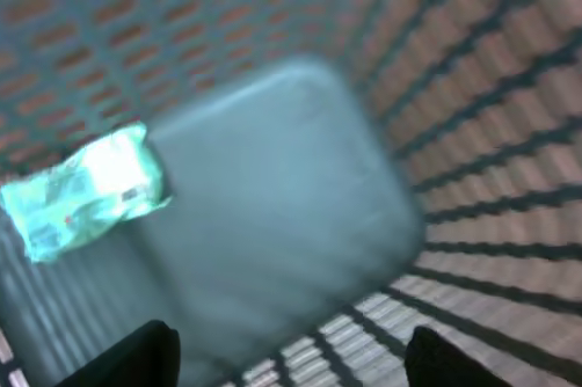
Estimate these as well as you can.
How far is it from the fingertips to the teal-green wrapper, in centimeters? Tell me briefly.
The gap is 26.9 centimeters.
